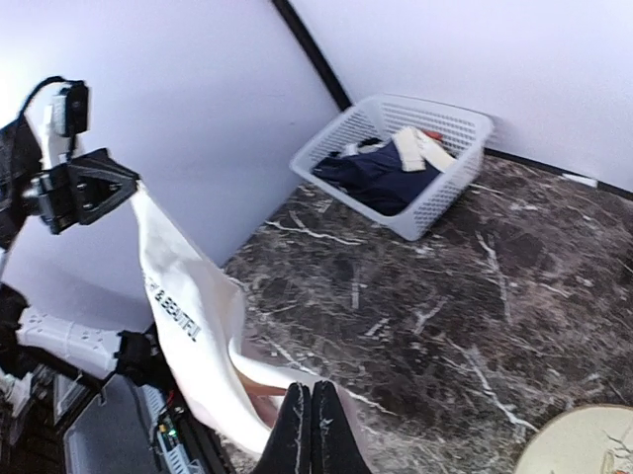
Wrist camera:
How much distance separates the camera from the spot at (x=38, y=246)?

58.4cm

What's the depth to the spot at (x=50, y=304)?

63.3cm

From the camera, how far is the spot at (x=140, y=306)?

77.1cm

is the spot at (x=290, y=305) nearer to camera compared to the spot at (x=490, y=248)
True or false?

False

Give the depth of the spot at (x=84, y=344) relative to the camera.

49.8cm

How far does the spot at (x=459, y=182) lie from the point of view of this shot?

50.1cm

